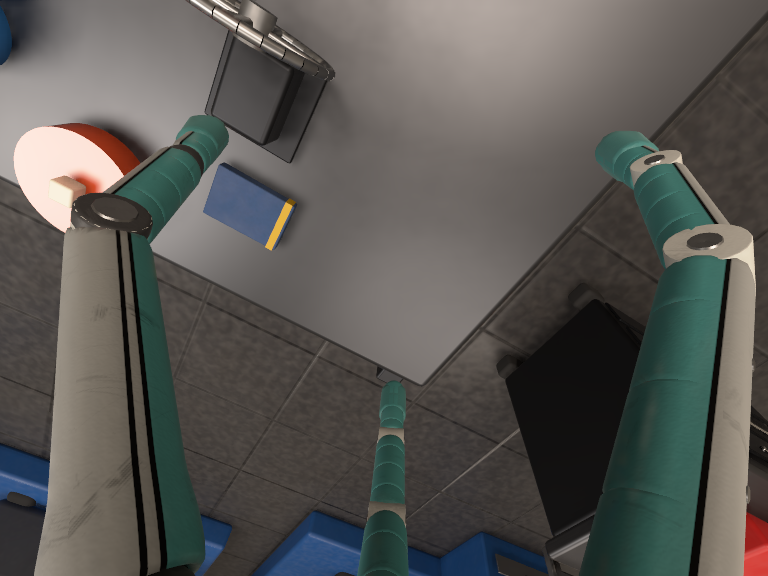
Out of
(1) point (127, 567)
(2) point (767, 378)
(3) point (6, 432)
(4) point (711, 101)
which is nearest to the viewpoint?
(1) point (127, 567)

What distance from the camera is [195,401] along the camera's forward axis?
6.908 feet

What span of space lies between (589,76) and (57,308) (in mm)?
2376

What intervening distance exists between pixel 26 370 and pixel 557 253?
289.2 centimetres

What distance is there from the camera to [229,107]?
470 millimetres

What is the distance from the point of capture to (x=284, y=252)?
649 mm

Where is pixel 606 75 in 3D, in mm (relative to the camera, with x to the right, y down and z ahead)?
(298, -284, 483)

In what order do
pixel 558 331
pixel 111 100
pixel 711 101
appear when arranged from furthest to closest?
pixel 558 331
pixel 711 101
pixel 111 100

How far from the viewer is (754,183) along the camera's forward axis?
131.0cm

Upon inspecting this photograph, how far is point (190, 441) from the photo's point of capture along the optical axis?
2300mm

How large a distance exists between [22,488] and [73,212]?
3535 millimetres

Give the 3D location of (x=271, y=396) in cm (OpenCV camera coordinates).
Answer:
(-63.6, 61.3, 204.2)

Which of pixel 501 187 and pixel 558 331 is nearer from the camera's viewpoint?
pixel 501 187

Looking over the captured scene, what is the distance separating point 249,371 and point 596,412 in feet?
5.32

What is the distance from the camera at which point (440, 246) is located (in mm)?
623

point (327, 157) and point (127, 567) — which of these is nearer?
point (127, 567)

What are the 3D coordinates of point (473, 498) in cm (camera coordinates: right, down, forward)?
(59.6, 140.2, 240.5)

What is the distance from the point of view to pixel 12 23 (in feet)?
1.64

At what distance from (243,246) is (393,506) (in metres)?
0.59

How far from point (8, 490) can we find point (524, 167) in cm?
362.9

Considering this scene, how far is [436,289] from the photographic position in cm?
66.6

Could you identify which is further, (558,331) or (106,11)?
(558,331)

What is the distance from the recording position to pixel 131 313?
62mm
